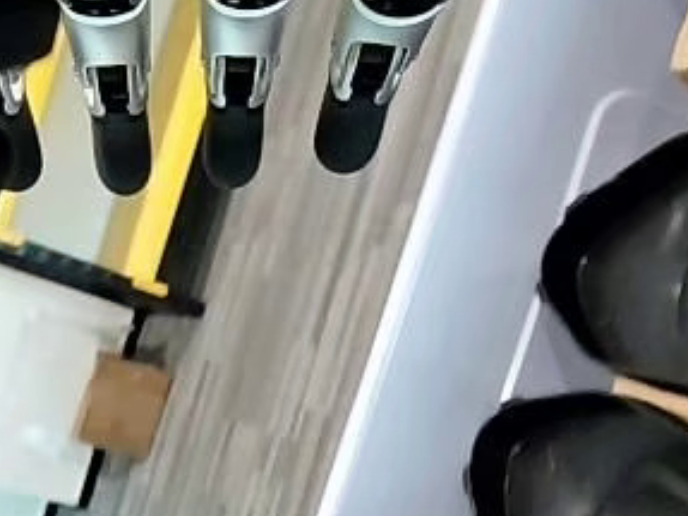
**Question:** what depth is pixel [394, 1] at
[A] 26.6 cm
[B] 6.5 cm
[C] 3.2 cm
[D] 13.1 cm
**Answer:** [D]

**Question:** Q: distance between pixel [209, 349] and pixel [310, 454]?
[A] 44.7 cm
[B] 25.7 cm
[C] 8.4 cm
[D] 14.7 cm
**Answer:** [A]

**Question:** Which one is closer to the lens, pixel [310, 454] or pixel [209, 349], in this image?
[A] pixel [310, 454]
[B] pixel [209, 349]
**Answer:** [A]

